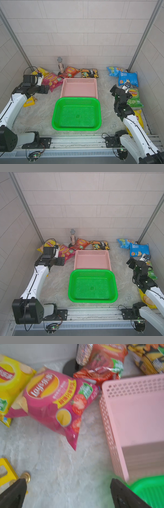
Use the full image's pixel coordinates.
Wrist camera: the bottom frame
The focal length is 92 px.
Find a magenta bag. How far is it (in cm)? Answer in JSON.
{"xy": [54, 403], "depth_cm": 22.0}
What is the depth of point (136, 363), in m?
0.35
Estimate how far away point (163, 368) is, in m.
0.29
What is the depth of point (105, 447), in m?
0.29
